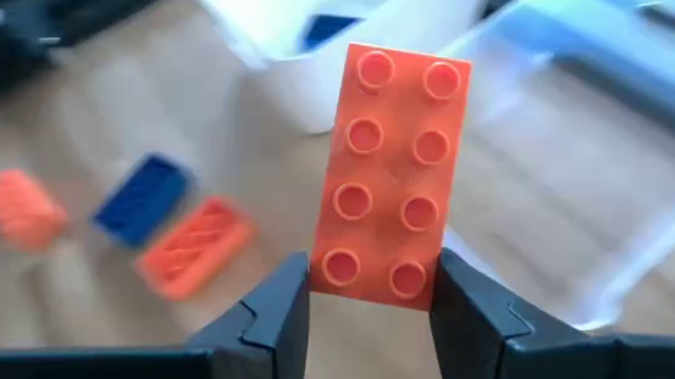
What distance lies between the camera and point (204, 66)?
0.360 metres

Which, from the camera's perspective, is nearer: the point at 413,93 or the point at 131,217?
the point at 413,93

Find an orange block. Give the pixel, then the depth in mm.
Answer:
[393,173], 100 mm

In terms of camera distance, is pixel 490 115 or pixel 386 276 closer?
pixel 386 276

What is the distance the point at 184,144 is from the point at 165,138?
20 mm

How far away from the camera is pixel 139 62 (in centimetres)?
37.4

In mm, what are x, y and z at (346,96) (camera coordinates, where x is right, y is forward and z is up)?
(2, 102, 24)

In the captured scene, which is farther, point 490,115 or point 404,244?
point 490,115

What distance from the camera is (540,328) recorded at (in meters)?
0.065

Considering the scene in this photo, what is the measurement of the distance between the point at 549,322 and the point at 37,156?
0.397 metres

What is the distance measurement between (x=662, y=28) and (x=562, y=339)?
0.263 metres

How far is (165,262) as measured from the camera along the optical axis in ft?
0.788

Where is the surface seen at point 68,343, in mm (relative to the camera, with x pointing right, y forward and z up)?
(-171, 243, -98)

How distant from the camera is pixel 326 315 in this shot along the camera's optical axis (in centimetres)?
23.4

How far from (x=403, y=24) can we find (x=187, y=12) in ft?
0.822

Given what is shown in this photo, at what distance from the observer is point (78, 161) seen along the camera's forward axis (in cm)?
32.1

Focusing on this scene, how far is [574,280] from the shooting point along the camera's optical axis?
0.225 m

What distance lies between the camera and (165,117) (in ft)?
1.095
